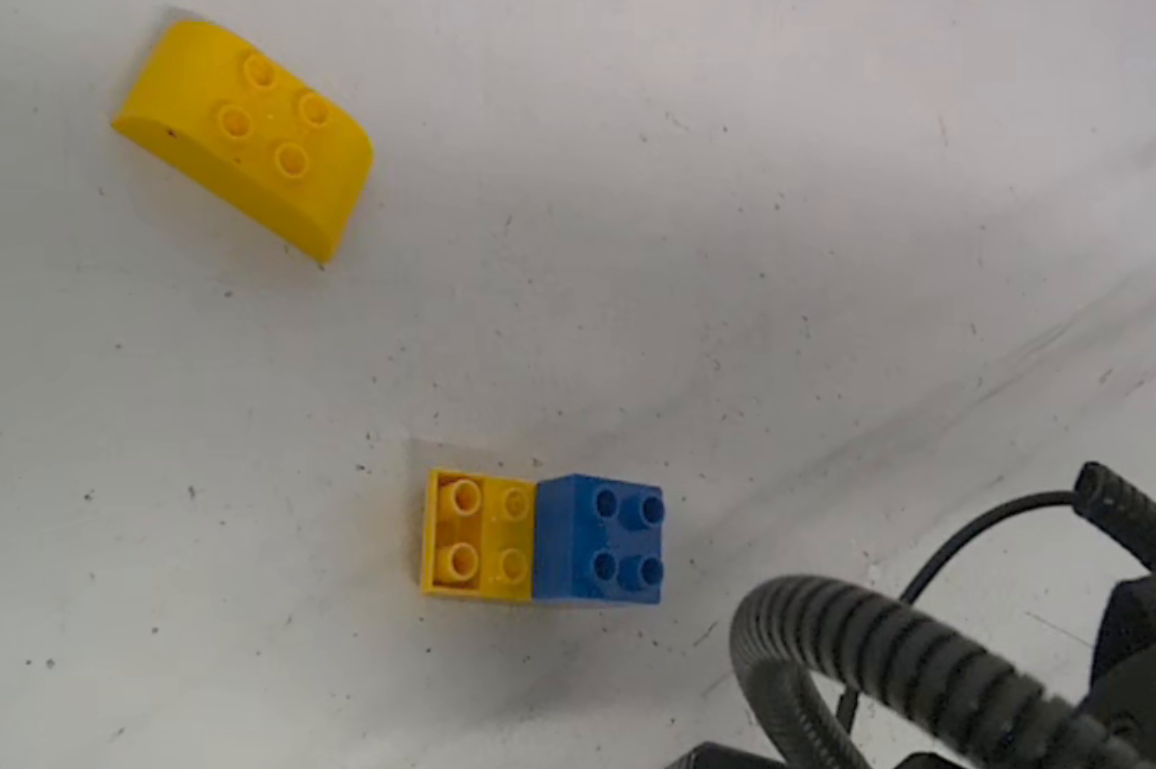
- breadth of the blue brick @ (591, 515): 3.7 centimeters
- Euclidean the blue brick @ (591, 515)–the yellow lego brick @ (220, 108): 13.7 centimeters
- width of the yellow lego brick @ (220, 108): 3.5 centimeters
